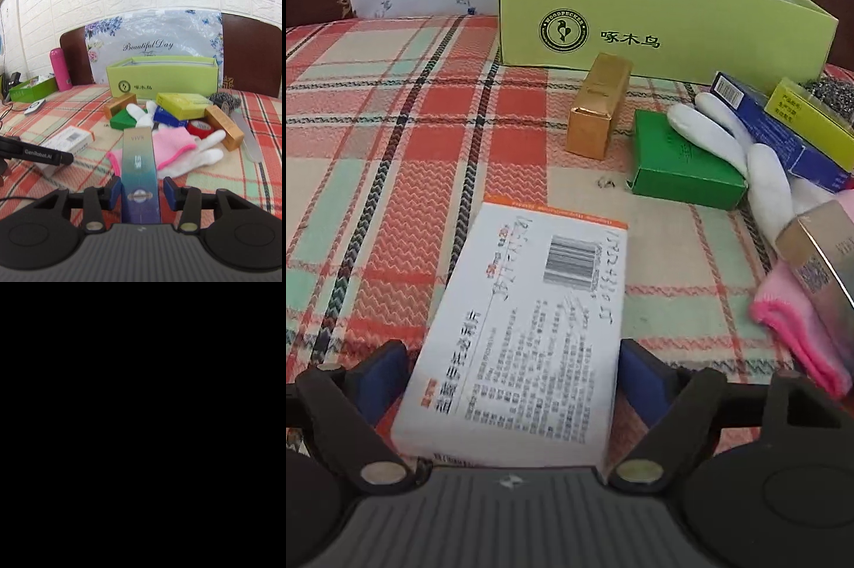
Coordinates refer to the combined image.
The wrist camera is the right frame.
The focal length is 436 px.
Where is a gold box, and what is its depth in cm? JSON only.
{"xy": [598, 114], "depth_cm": 22.6}
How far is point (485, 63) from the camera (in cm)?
32.1
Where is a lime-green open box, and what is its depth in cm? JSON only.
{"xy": [662, 20], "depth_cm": 27.7}
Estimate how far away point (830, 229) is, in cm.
15.7
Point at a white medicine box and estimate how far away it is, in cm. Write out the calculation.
Position in the image: (534, 331)
Edges: (431, 324), (618, 353)
Span in the image = √((618 - 431)² + (353 - 324)²) = 189 px
Physical span ≈ 6.3 cm
Distance from the camera = focal length · physical span / span in the image = 436 · 6.3 / 189 = 14.5 cm
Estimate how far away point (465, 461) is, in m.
0.113
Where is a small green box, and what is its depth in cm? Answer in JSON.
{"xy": [682, 167], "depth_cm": 21.4}
